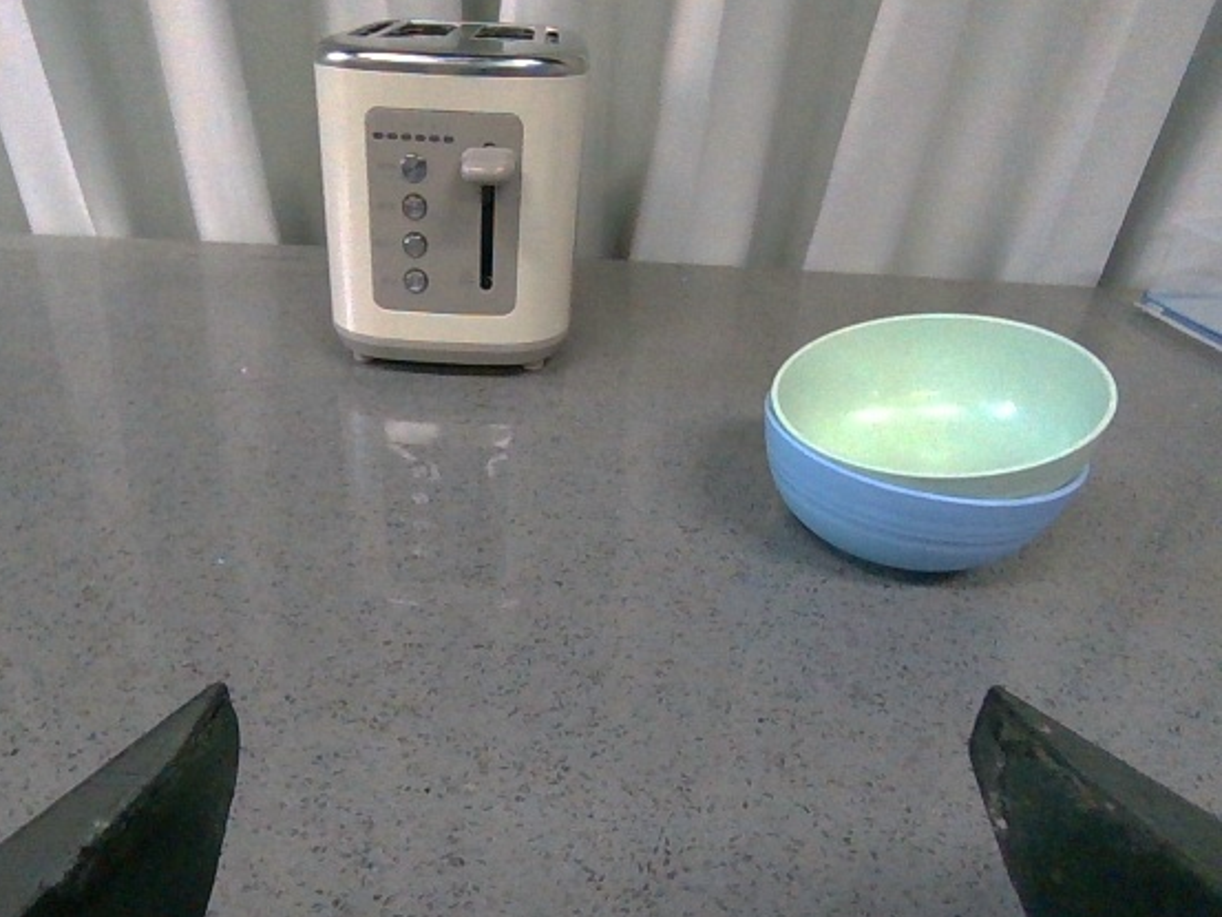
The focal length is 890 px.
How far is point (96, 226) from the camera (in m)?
0.797
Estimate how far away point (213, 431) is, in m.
0.488
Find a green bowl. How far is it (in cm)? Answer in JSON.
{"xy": [940, 403], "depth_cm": 43.3}
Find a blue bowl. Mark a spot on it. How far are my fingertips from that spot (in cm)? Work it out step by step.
Where the fingertips would meet: at (591, 718), depth ≈ 10.2 cm
Blue bowl: at (885, 524), depth ≈ 35.1 cm
Ahead = object depth − fingertip depth = 35.1 − 10.2 = 24.9 cm
Right of the fingertips ≈ 13.9 cm
Down from the fingertips ≈ -2.4 cm
Straight-line distance = √(ahead² + right² + down²) = √(24.9² + 13.9² + (-2.4)²) = 28.6 cm
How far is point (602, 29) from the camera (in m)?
0.701
